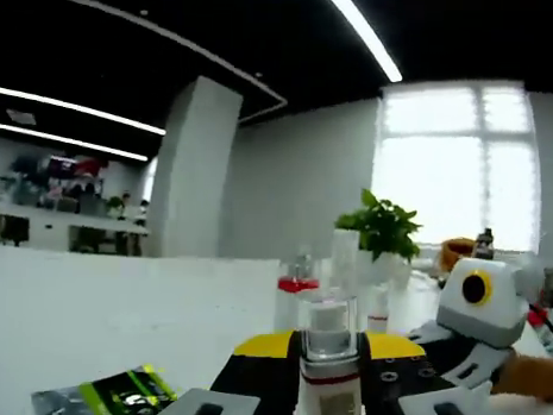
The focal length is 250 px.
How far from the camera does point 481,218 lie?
5.502 feet

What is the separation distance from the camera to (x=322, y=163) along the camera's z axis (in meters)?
2.916

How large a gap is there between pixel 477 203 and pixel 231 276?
2.141 meters

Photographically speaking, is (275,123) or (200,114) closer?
(200,114)

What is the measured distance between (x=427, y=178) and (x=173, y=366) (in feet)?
8.078

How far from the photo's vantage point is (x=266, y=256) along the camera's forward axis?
3259 mm

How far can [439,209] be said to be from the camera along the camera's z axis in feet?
6.457

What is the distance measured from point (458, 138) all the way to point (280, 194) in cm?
222.9

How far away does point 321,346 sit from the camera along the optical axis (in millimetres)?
101

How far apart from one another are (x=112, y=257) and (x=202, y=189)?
2.109 m

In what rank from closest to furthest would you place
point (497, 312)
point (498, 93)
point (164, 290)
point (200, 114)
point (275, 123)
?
point (497, 312) → point (164, 290) → point (498, 93) → point (200, 114) → point (275, 123)

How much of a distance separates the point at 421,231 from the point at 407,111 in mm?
1307

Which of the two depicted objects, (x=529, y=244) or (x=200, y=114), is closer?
(x=529, y=244)

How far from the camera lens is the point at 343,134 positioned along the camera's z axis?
279.0 cm

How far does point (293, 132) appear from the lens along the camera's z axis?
3.338m

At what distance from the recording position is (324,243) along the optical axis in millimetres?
2708

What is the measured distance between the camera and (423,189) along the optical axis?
210.2 cm

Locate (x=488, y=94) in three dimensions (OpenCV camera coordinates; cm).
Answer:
(206.8, -121.0, 169.1)

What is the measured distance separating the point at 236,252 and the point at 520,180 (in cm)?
365.9

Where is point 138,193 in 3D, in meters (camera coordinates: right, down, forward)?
(-3.016, -0.324, 4.885)

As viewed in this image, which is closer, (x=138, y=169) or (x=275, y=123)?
(x=275, y=123)

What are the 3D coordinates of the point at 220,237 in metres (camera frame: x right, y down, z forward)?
(-0.913, 0.469, 4.003)

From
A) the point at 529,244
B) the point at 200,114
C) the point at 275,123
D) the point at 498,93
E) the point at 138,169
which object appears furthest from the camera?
the point at 138,169
